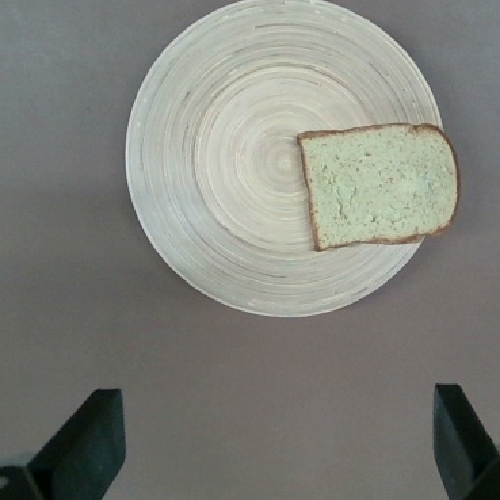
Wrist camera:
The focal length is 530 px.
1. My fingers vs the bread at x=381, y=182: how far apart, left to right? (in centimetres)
Looks like 7.1cm right.
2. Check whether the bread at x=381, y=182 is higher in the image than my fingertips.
Yes.
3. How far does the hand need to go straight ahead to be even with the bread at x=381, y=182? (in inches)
Looks like 12.8in.
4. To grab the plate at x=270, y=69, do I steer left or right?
Left!
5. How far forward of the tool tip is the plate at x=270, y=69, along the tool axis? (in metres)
0.353m from the fingertips.
